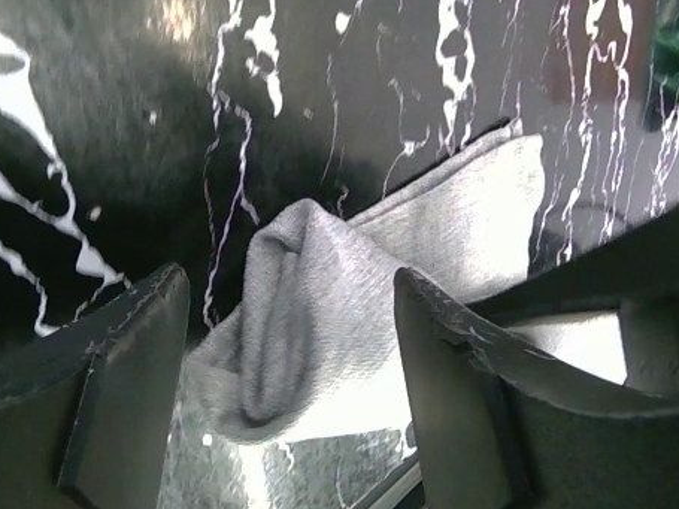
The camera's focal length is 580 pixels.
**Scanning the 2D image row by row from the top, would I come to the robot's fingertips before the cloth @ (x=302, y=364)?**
Yes.

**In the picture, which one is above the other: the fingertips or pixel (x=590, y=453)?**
The fingertips appear above pixel (x=590, y=453) in the picture.

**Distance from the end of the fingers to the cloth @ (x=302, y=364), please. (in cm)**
Distance from the claw tips to the cloth @ (x=302, y=364) is estimated at 2.5 centimetres.

